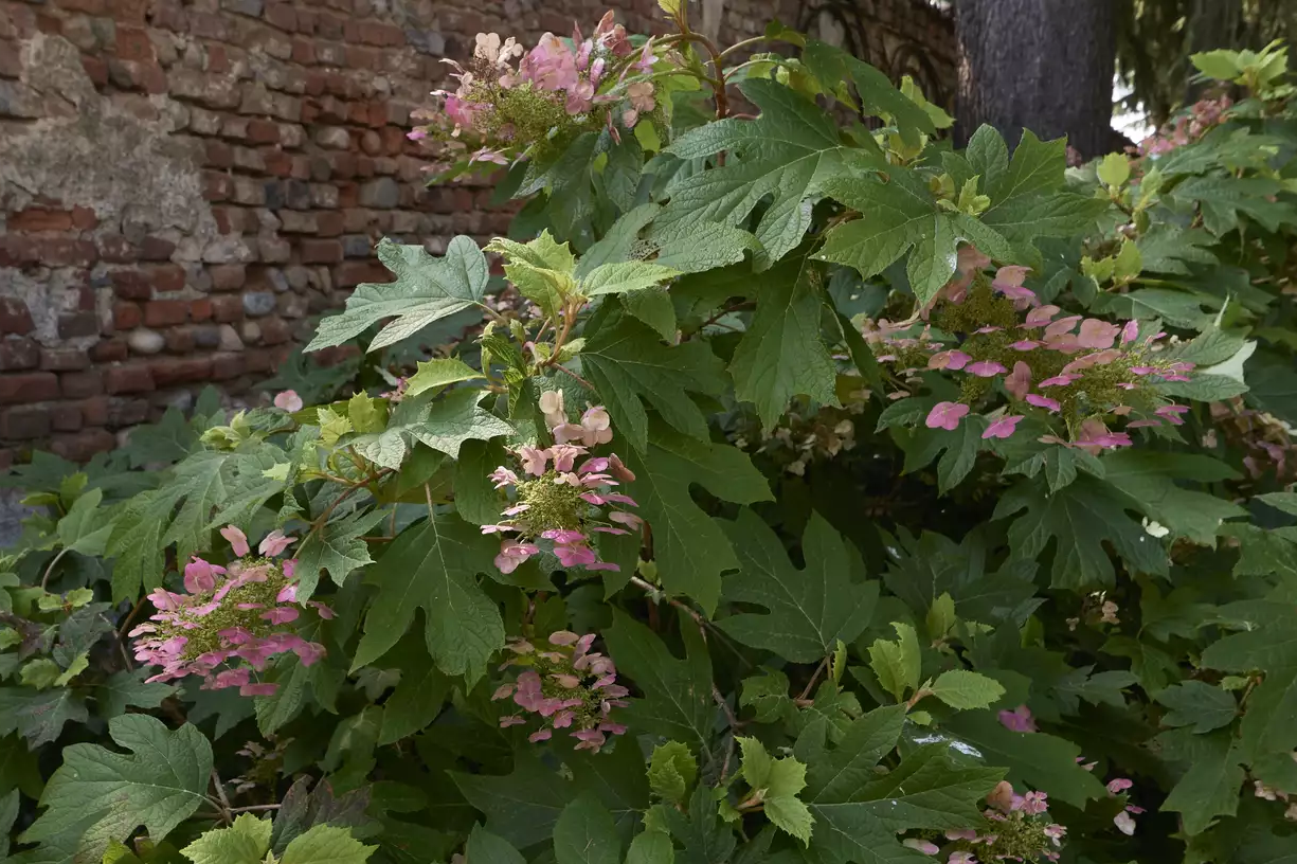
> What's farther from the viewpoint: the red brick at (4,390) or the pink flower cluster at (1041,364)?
The red brick
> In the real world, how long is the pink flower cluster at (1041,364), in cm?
Roughly 27.5 cm
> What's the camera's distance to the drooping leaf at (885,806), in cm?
Roughly 87.5 cm
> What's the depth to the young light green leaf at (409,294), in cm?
Roughly 95.2 cm
